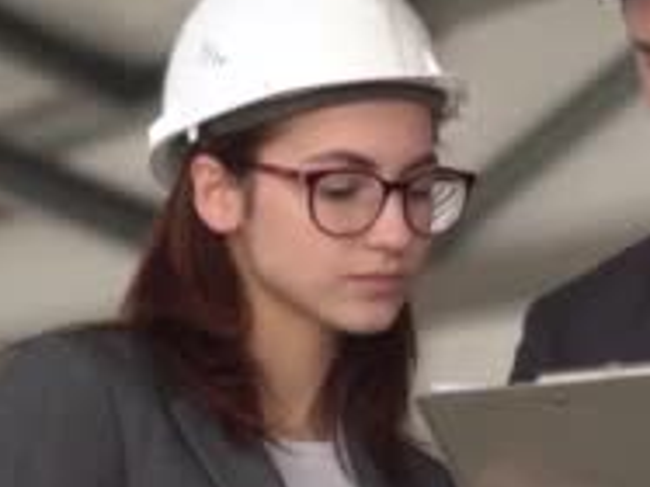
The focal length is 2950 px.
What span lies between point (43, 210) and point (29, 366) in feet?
29.3

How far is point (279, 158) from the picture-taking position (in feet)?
12.3

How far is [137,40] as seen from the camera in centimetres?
1318

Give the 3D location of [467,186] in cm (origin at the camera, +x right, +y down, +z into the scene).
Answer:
(18, -7, 379)

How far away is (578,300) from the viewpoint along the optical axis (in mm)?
3958

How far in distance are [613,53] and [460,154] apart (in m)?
0.85

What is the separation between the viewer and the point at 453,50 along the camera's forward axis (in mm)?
12602

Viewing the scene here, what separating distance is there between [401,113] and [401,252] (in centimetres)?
20

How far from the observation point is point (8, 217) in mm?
14158

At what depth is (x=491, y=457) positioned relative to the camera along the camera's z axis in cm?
317

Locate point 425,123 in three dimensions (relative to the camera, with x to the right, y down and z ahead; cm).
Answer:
(13, -16, 383)

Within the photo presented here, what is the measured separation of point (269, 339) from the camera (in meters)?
3.83

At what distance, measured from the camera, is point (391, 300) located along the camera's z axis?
3736mm

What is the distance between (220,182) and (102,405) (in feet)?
1.20

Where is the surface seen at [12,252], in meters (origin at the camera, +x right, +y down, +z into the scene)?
(-1.47, 0.04, 14.14)

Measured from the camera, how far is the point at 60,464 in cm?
355

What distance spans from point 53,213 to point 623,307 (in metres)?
8.79

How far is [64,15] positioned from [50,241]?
1.36m
